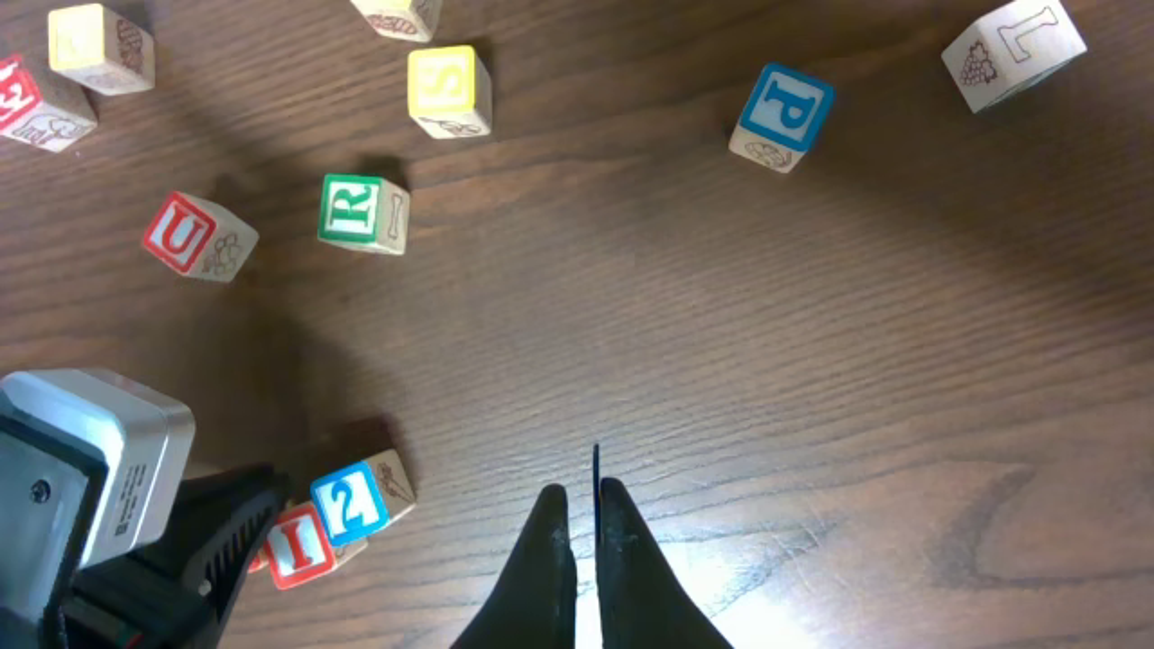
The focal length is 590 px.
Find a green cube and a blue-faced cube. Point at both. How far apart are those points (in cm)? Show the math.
Green cube: pixel (363, 201), depth ≈ 25.6 cm
Blue-faced cube: pixel (787, 109), depth ≈ 23.4 cm
Difference in the image plane ≈ 18.1 cm
Depth difference = 25.6 − 23.4 = 2.2 cm
Total distance = √(difference in the image plane² + depth difference²) = √(18.1² + 2.2²) = 18.2 cm
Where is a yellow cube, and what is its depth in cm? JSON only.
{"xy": [101, 51], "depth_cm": 27.6}
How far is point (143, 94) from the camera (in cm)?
30.7
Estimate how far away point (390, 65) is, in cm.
29.0
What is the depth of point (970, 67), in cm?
24.0
